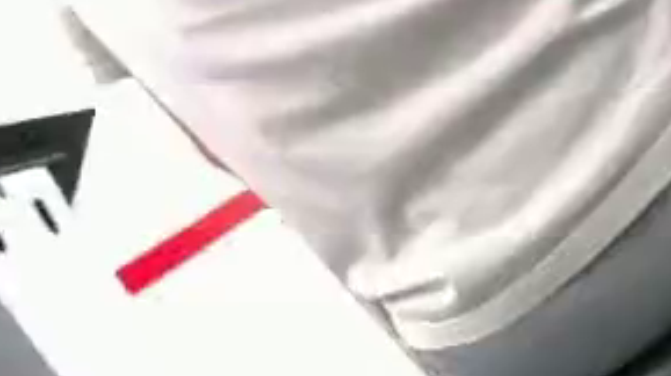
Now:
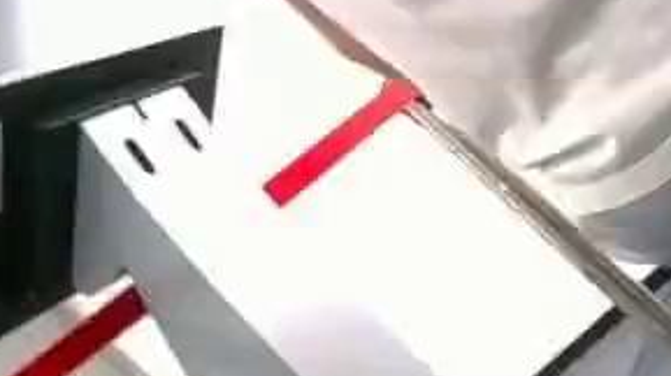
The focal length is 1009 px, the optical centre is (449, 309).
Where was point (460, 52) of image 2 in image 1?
[318, 189]
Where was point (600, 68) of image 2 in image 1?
[446, 219]
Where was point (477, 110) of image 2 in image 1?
[328, 242]
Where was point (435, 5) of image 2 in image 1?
[297, 144]
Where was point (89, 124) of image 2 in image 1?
out of view
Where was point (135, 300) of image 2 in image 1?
out of view
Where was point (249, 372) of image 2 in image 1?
out of view
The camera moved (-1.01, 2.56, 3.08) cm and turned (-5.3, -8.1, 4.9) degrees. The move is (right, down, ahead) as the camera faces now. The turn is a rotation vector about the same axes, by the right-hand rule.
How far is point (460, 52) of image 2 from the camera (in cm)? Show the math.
In image 1: (318, 189)
Lens distortion: small
With the camera's turn undone = (318, 189) rotated by (5.3, 8.1, -4.9) degrees = (447, 100)
Disparity in y = 100 - 52 = 48 px
Pixels from centre = 100 - 309 = -209 px
Depth = (focal length * move down - pixels from centre * move ahead) / disparity = (1009 * 2.56 - (-209) * 3.08) / 48 = (2583.04 - (-643.72)) / 48 = 3226.76 / 48 = 67.2 cm
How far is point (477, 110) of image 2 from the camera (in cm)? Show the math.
In image 1: (328, 242)
Lens distortion: small
With the camera's turn undone = (328, 242) rotated by (5.3, 8.1, -4.9) degrees = (461, 153)
Disparity in y = 153 - 110 = 43 px
Pixels from centre = 153 - 309 = -156 px
Depth = (focal length * move down - pixels from centre * move ahead) / disparity = (1009 * 2.56 - (-156) * 3.08) / 43 = (2583.04 - (-480.48)) / 43 = 3063.52 / 43 = 71.2 cm
